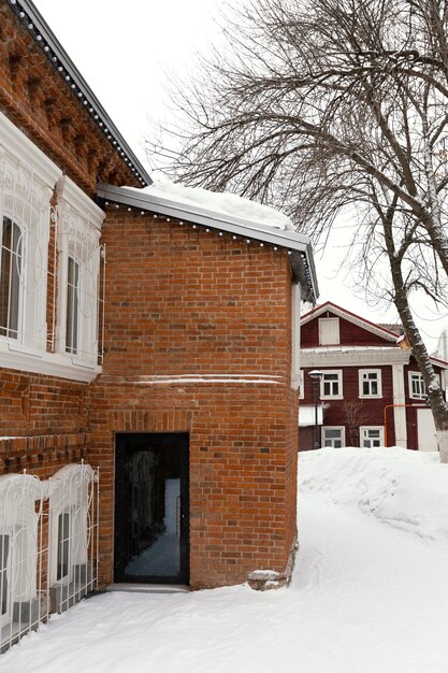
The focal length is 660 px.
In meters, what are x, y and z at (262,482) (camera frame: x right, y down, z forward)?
(0.46, 1.74, 7.83)

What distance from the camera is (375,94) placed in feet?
35.9

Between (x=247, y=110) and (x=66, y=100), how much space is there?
22.0ft

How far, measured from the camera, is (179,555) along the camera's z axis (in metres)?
8.01

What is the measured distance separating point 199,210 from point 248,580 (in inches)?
177

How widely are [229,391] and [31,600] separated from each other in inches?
126

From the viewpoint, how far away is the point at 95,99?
22.9ft

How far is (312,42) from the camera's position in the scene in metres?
11.7

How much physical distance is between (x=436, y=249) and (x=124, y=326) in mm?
7273

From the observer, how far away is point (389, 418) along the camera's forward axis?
30.9 metres

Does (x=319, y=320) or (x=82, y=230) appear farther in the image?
(x=319, y=320)

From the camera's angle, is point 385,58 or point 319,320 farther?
point 319,320

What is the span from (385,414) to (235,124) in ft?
66.7

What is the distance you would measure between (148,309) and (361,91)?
571cm

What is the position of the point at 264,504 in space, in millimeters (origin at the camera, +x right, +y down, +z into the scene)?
(485, 1998, 7785)

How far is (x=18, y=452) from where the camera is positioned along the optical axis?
6.07 metres

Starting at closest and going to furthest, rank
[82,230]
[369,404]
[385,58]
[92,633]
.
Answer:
[92,633] < [82,230] < [385,58] < [369,404]

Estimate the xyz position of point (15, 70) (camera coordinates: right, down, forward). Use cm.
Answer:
(-187, -239, 588)

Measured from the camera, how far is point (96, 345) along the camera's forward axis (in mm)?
8117

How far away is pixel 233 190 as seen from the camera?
45.2 feet

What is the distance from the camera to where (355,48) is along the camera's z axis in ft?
38.4

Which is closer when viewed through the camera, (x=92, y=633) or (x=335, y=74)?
(x=92, y=633)

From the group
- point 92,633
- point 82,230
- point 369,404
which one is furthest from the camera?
point 369,404
